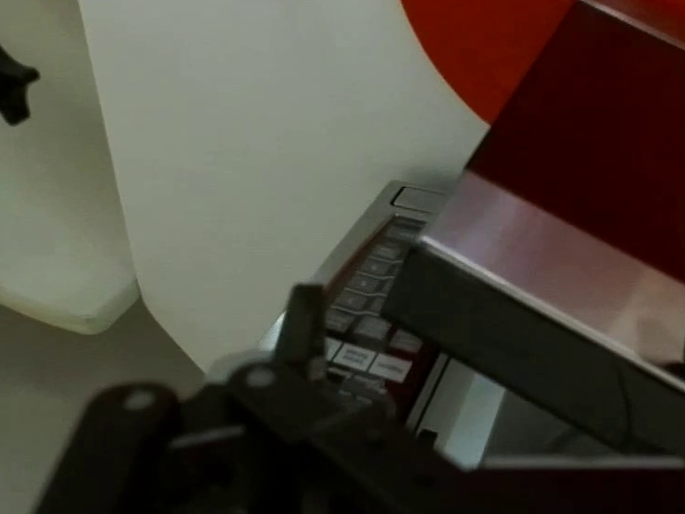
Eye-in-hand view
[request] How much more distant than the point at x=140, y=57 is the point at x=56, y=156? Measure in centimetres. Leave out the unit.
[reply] 29.5
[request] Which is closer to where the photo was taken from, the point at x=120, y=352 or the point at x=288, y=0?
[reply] point at x=288, y=0
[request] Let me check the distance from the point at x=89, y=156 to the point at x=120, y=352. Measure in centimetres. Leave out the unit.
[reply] 30.9
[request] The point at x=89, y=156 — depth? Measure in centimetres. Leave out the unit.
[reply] 87.5
